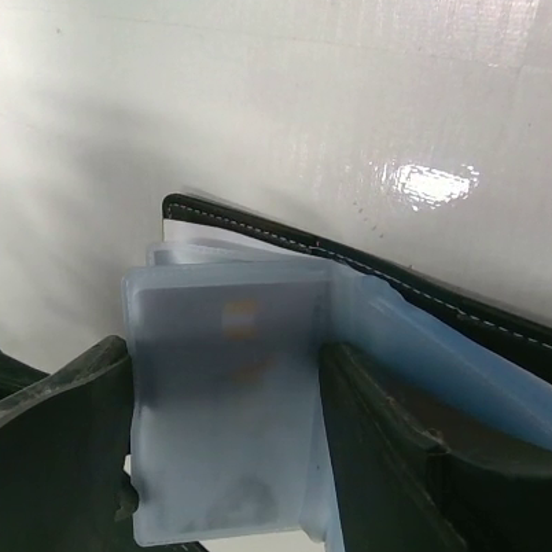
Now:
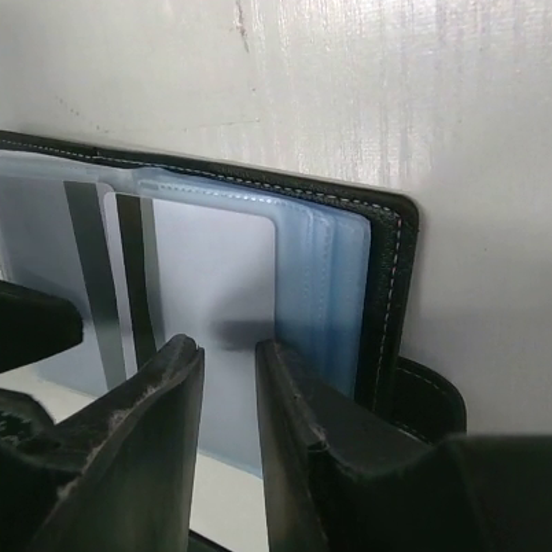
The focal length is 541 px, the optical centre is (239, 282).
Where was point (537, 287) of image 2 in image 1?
out of view
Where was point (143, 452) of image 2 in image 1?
on the gripper
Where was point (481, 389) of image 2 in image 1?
out of view
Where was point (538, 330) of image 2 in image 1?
out of view
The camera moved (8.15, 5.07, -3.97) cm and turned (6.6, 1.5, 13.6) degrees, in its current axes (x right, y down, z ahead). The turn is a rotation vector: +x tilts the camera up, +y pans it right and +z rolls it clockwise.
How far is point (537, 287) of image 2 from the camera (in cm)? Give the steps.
Same point in image 1: out of view, so can't triangulate
Depth by eye ≈ 10.9 cm
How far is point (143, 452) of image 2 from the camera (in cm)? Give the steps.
Same point in image 1: it moves with the camera, so can't triangulate
Depth by eye ≈ 7.3 cm
